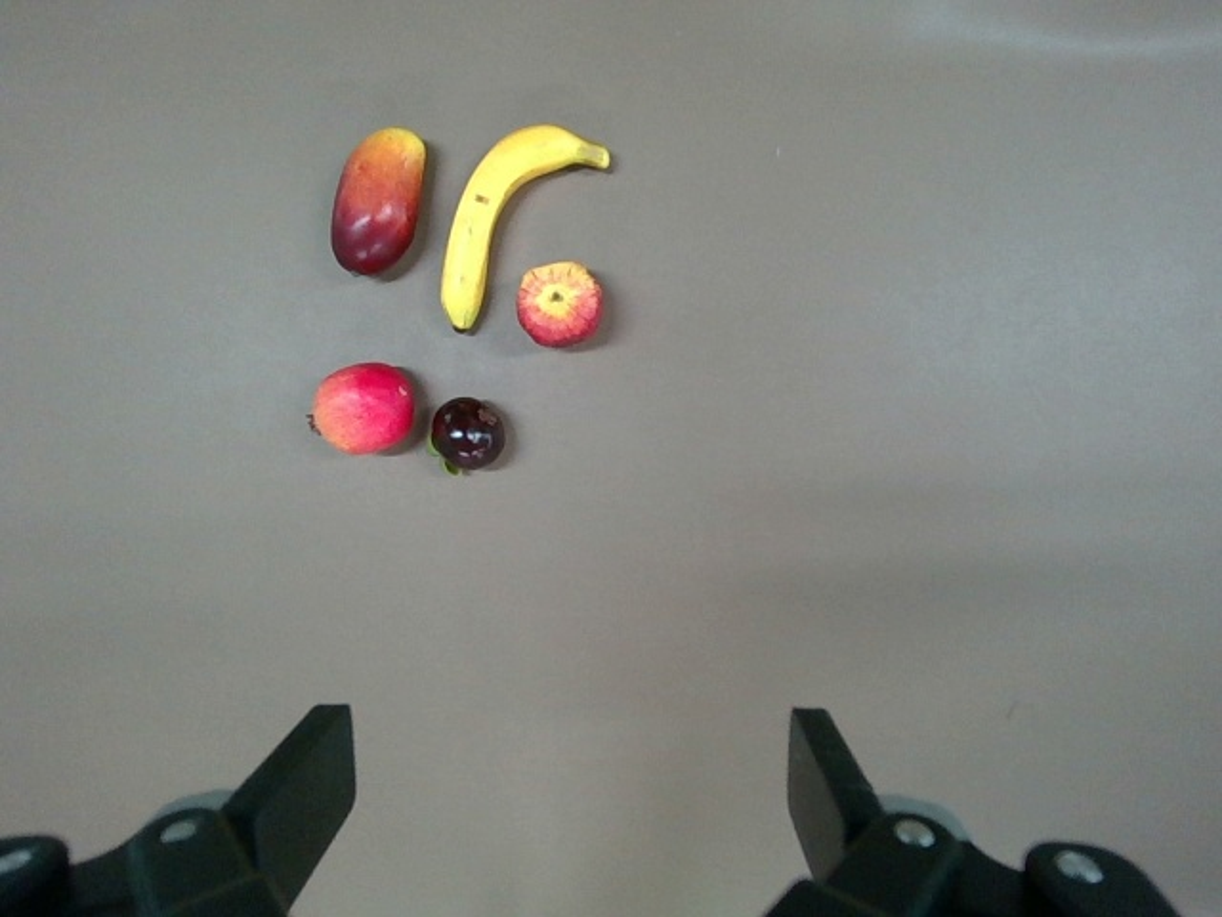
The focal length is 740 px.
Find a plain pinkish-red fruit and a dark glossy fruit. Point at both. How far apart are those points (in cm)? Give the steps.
Plain pinkish-red fruit: pixel (363, 415), depth ≈ 58.6 cm
Dark glossy fruit: pixel (468, 430), depth ≈ 59.7 cm
Difference across the image ≈ 8.2 cm
Depth difference = 59.7 - 58.6 = 1.1 cm
Total distance = √(difference across the image² + depth difference²) = √(8.2² + 1.1²) = 8.3 cm
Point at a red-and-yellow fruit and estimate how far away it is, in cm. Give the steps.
Pixel: (375, 211)
Edge pixels: (363, 273), (392, 127)
Size in the image = √((392 - 363)² + (273 - 127)²) = 149 px
True size ≈ 11.8 cm
Depth = focal length · true size / size in the image = 740 · 11.8 / 149 = 58.6 cm
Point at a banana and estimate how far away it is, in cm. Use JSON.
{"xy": [537, 151], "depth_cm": 59.5}
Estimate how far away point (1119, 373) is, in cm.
62.6
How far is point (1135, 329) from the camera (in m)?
0.623
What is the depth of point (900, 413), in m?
0.635
